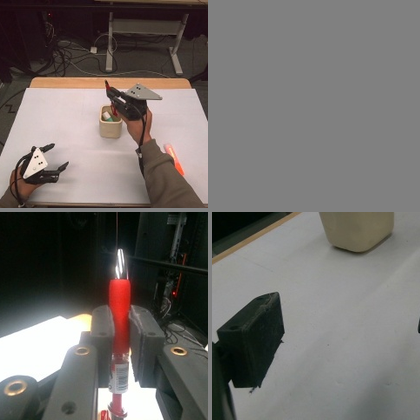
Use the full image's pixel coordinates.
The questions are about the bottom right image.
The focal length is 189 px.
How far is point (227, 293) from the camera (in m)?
0.265
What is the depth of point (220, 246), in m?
1.419
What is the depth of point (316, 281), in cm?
23.7
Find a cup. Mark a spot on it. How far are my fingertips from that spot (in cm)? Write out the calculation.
Where the fingertips would meet: at (350, 308), depth ≈ 10.8 cm
Cup: at (358, 229), depth ≈ 22.8 cm
Forward = object depth - fingertip depth = 22.8 - 10.8 = 12.0 cm
Right of the fingertips ≈ 1.4 cm
Down from the fingertips ≈ -10.1 cm
Straight-line distance = √(forward² + right² + down²) = √(12.0² + 1.4² + (-10.1)²) = 15.7 cm
